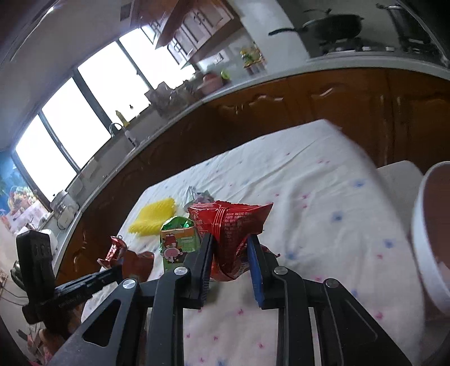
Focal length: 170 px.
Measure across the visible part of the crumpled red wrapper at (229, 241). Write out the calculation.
Actual span ≈ 6.0 cm
Endpoints: (227, 281), (231, 202)
Span in pixels = √((231 - 227)² + (281 - 202)²) = 79 px
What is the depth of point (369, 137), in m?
0.502
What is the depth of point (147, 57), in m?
1.450
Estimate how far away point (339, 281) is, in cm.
12.6
